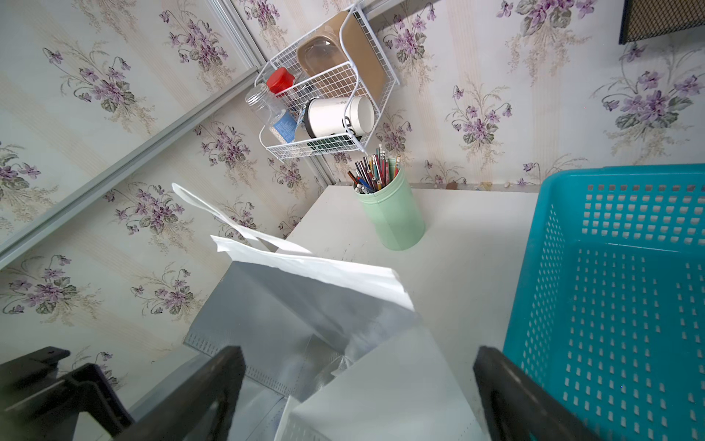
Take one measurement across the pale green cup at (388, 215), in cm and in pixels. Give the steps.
Physical size: about 9.3 cm
Opposite edges: (373, 224), (415, 202)
Size in the image = sqrt((415 - 373)^2 + (224 - 202)^2) = 47 px
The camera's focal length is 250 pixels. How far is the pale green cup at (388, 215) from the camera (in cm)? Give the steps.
Depth = focal length * physical size / size in the image = 250 * 9.3 / 47 = 49.5 cm
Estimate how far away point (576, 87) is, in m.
0.39
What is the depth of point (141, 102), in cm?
54.5
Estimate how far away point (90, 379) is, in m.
0.18
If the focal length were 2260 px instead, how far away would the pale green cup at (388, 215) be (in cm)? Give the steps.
Depth = focal length * physical size / size in the image = 2260 * 9.3 / 47 = 447.2 cm
